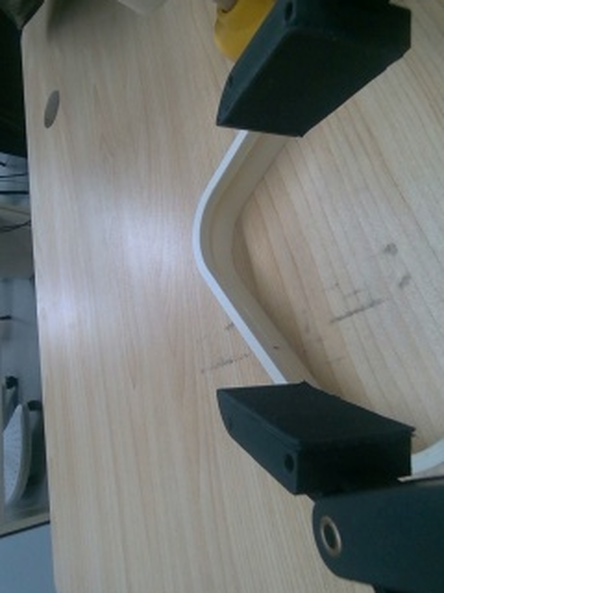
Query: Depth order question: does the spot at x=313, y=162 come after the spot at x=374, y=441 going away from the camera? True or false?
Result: True
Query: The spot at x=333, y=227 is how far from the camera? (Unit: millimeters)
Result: 207 millimetres
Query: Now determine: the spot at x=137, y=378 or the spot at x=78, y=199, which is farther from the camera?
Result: The spot at x=78, y=199
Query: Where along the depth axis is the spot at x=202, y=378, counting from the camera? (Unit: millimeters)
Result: 266 millimetres
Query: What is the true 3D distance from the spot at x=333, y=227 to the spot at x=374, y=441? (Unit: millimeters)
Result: 153 millimetres
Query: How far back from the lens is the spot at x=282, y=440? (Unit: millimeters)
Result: 72 millimetres
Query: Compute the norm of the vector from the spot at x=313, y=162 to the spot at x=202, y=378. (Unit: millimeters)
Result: 150 millimetres
